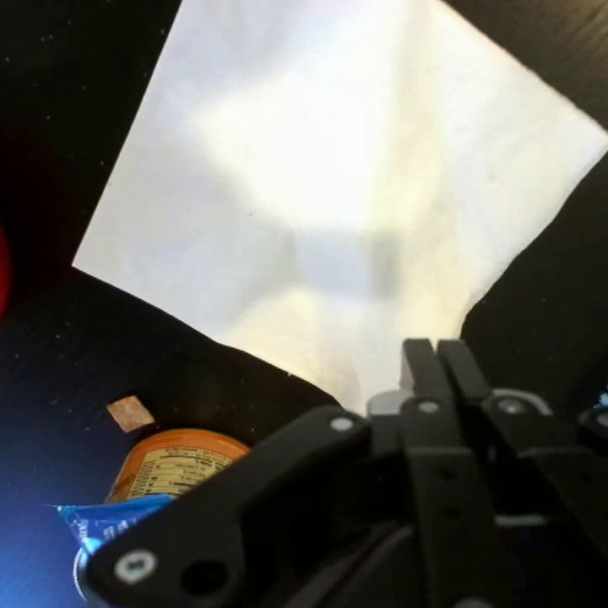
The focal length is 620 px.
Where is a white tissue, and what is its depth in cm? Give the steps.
Location: (355, 159)
Opposite edges: (152, 79), (508, 264)
Span in the image = sqrt((508 - 152)^2 + (264 - 79)^2) = 401 px
Actual span ≈ 16.4 cm
Depth = focal length * actual span / span in the image = 620 * 16.4 / 401 = 25.4 cm
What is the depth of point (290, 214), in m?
0.262
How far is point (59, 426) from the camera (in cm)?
32.6
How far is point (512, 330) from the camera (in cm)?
28.5
